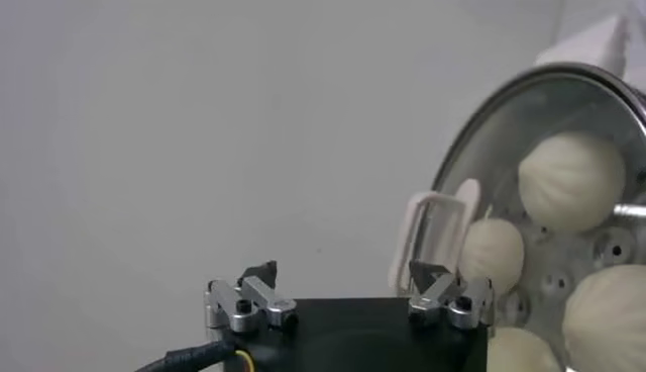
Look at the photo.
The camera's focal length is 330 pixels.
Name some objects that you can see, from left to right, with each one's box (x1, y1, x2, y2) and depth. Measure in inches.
- metal steamer pot: [432, 64, 646, 368]; 11.5 in
- white steamed bun: [458, 218, 524, 296]; 12.3 in
- white steamed bun: [519, 132, 626, 232]; 9.1 in
- white steamed bun: [562, 265, 646, 372]; 6.6 in

